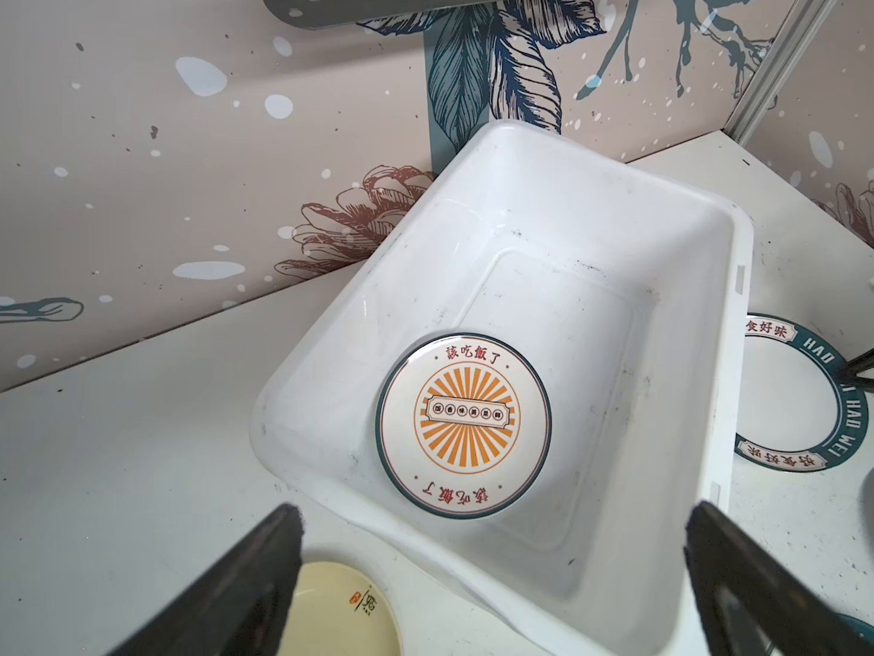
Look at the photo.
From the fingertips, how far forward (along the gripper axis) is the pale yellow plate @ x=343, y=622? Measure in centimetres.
Approx. 11.8 cm.
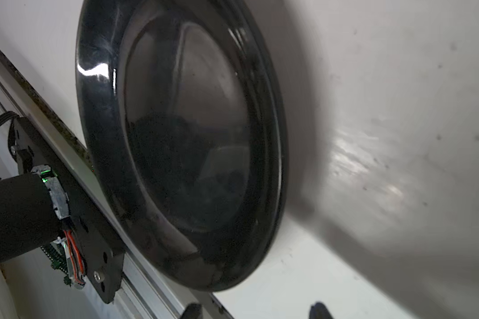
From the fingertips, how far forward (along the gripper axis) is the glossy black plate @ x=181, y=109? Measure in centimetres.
Approx. 6.8 cm.
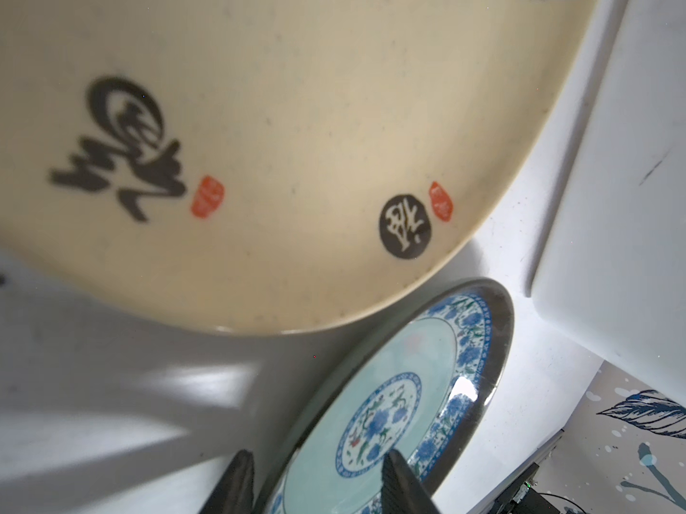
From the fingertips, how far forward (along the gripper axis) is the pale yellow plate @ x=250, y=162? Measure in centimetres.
Approx. 0.6 cm.
